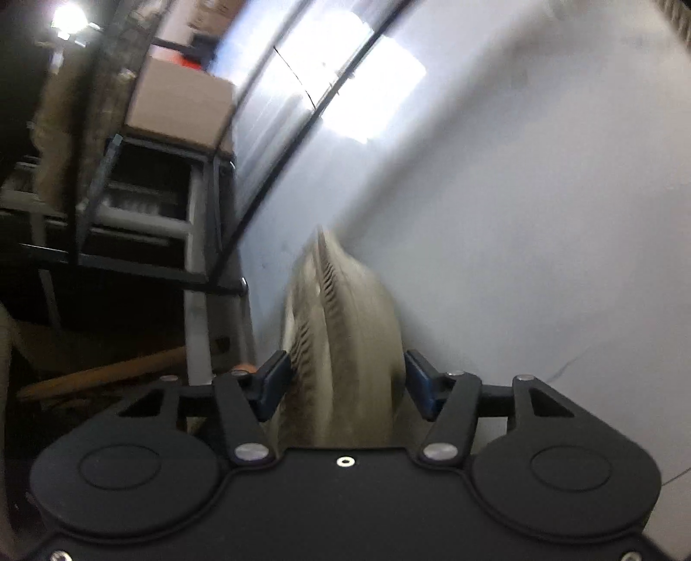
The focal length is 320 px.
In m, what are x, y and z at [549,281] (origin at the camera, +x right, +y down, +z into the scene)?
(0.111, -0.002, 0.151)

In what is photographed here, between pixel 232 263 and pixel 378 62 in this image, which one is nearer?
pixel 378 62

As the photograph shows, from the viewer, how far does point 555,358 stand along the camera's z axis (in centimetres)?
14.2

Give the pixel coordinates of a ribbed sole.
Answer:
(341,311)

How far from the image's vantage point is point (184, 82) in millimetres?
704

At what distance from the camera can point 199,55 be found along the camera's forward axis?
1.839m

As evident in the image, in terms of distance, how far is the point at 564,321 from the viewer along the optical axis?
14.1 cm

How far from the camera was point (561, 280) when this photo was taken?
14.5 centimetres

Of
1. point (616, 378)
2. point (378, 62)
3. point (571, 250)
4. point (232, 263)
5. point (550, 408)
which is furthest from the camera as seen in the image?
point (232, 263)

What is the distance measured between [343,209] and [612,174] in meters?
0.232

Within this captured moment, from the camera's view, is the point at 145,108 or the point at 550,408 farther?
the point at 145,108

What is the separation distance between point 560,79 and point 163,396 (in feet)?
0.865

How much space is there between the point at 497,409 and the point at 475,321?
0.339 feet

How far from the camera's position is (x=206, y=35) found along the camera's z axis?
5.972 feet

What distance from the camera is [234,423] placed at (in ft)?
0.220

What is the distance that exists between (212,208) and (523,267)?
0.496 m

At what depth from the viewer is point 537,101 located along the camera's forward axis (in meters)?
0.156

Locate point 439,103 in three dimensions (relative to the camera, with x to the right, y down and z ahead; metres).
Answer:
(0.074, -0.147, 0.221)
